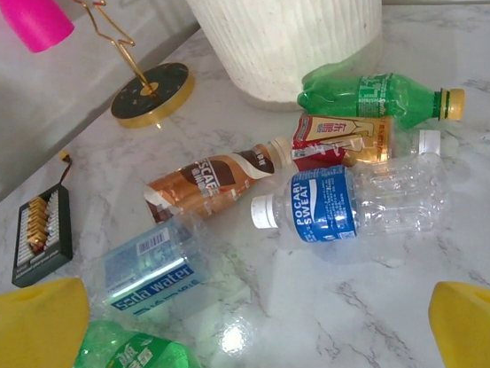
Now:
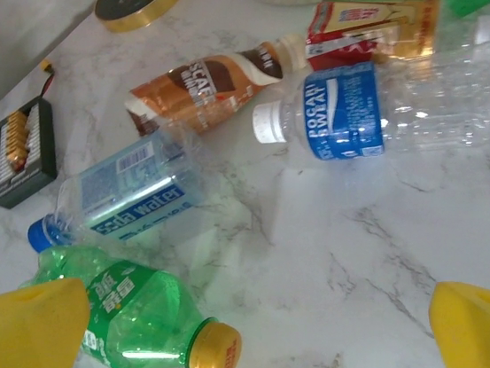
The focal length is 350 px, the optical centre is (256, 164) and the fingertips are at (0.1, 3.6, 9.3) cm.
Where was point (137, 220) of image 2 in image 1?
[152, 296]
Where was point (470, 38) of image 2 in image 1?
[415, 146]
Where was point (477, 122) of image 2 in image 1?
[422, 213]
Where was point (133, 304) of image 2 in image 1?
out of view
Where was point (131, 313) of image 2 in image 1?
out of view
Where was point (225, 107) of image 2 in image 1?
[227, 198]
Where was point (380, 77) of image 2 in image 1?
[349, 178]
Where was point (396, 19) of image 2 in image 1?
[359, 132]
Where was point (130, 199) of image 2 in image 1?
[148, 278]
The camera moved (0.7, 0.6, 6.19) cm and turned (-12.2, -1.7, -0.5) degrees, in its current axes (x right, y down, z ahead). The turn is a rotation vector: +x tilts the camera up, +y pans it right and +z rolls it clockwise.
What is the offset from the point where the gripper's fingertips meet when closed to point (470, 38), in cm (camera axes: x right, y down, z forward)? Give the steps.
In image 1: (415, 146)
Lens distortion: small
Corrected for the turn = (415, 146) rotated by (12.2, 1.7, 0.5) degrees = (434, 70)
Parallax in x = 434 - 470 = -36 px
Pixels from centre = 434 - 256 = 178 px
Depth = (focal length · move right - pixels from centre · move ahead) / parallax = (350 · 0.7 - 178 · 6.19) / (-36) = (245 - 1101.82) / (-36) = -856.82 / (-36) = 23.8 cm
Right of the camera ≈ 14.7 cm
Down from the camera ≈ -8.7 cm
From the fingertips = (right, down, depth) - fingertips = (14.7, -8.7, 23.8) - (0.1, 3.6, 9.3) = (14.6, -12.3, 14.5) cm
If I closed now, would that point be between the fingertips? no
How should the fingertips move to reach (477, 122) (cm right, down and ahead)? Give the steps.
In image 1: (422, 213)
Lens distortion: small
Corrected for the turn = (422, 213) rotated by (12.2, 1.7, 0.5) degrees = (434, 140)
Parallax in x = 434 - 477 = -43 px
Pixels from centre = 434 - 256 = 178 px
Depth = (focal length · move right - pixels from centre · move ahead) / parallax = (350 · 0.7 - 178 · 6.19) / (-43) = (245 - 1101.82) / (-43) = -856.82 / (-43) = 19.9 cm
Right of the camera = (x - centre x) · depth / focal length = (477 - 256) · 19.9 / 350 = 12.6 cm
Down from the camera = (y - centre y) · depth / focal length = (122 - 164) · 19.9 / 350 = -2.4 cm
From the fingertips = (right, down, depth) - fingertips = (12.6, -2.4, 19.9) - (0.1, 3.6, 9.3) = (12.5, -6.0, 10.6) cm
If I closed now, would that point be between the fingertips? no
